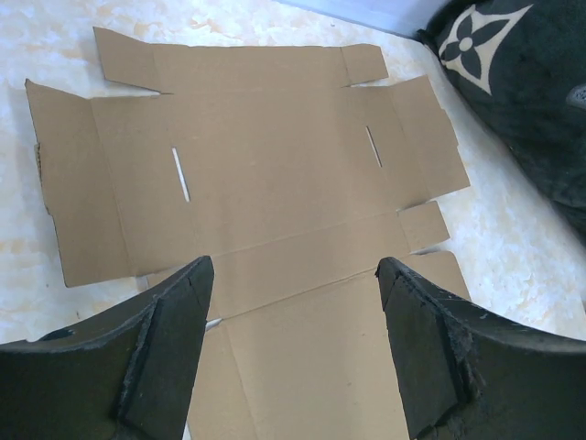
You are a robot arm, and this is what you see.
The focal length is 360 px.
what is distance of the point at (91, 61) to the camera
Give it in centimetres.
35
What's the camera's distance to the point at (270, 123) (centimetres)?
42
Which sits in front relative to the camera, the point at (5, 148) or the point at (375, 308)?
point at (5, 148)
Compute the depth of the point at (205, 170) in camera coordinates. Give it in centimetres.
38
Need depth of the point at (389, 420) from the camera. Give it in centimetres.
39
